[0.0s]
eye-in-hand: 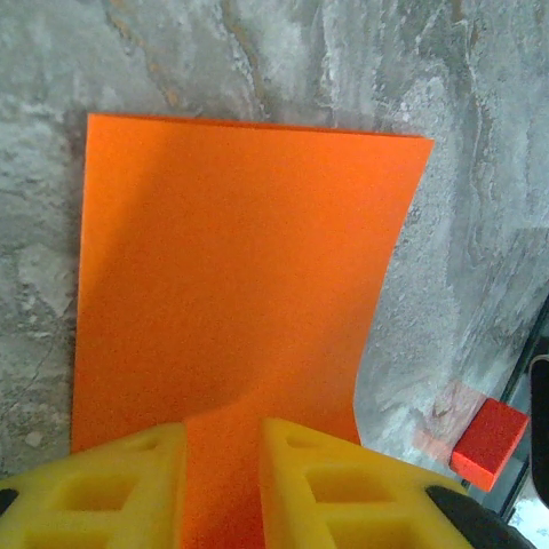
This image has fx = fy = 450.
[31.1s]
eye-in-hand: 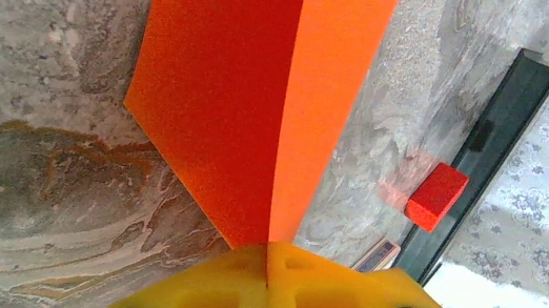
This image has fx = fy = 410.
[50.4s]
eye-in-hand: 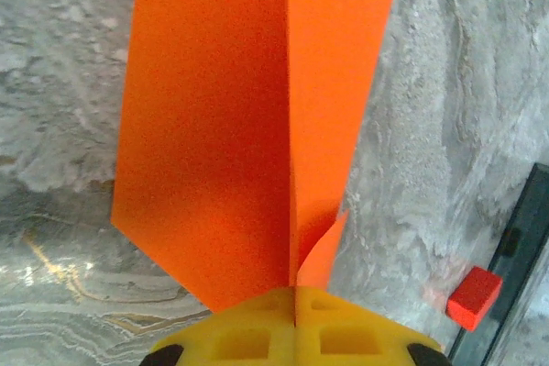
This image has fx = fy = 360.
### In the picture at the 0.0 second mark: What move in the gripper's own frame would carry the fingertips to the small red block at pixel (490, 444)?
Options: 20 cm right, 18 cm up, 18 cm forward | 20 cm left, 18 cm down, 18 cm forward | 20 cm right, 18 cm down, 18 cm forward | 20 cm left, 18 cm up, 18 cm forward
20 cm right, 18 cm down, 18 cm forward

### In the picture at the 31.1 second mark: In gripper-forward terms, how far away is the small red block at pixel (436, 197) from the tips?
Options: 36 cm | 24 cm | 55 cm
24 cm

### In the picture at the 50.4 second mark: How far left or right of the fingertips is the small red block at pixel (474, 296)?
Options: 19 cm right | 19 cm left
19 cm right

